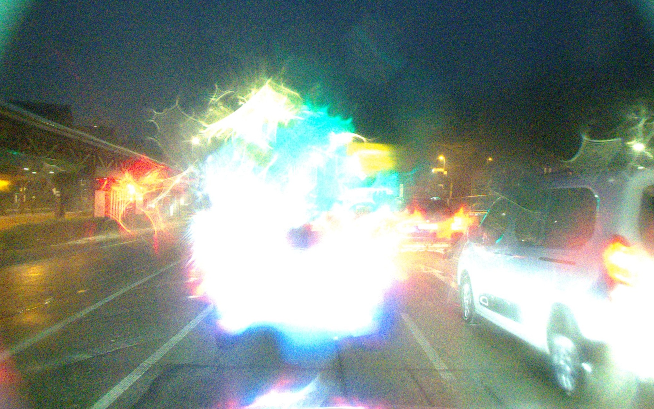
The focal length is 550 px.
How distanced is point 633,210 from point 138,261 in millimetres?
12924

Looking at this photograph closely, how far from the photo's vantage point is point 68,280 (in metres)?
10.9

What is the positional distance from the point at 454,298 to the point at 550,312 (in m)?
4.66

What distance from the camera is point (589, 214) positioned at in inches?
150

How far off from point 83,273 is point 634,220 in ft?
36.6

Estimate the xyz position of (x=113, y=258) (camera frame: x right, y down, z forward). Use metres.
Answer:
(-6.20, 1.53, 15.55)

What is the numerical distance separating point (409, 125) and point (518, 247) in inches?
1702

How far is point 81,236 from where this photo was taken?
74.2ft

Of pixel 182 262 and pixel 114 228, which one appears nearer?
pixel 182 262

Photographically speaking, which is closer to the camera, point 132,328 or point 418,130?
point 132,328

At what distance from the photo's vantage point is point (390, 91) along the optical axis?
47836mm

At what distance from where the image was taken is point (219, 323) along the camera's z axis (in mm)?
5169

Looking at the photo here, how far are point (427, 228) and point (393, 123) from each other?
111 feet

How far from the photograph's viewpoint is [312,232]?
207 inches

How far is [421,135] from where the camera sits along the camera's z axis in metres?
47.9

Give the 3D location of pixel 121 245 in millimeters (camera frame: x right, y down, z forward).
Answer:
(-7812, 1550, 20372)

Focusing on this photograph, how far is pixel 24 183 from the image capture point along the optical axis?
177ft

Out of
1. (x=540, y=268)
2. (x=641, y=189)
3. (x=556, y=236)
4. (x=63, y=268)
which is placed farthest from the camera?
(x=63, y=268)

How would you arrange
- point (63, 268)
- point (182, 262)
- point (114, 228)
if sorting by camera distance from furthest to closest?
1. point (114, 228)
2. point (182, 262)
3. point (63, 268)

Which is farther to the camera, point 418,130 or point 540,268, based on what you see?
point 418,130

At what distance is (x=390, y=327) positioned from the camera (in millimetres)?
5265

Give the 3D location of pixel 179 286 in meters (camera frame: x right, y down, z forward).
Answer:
(-2.81, 1.50, 10.11)

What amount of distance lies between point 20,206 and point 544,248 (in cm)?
5850
